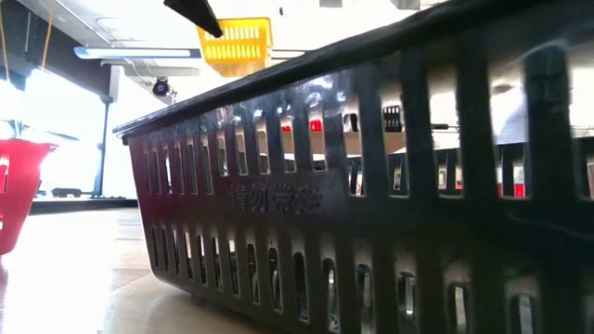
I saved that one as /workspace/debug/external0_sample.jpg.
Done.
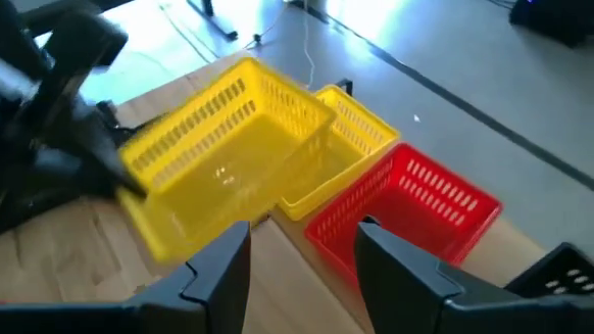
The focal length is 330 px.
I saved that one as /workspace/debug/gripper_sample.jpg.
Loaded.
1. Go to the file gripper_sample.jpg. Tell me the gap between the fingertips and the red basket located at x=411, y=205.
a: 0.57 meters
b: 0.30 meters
b: 0.30 meters
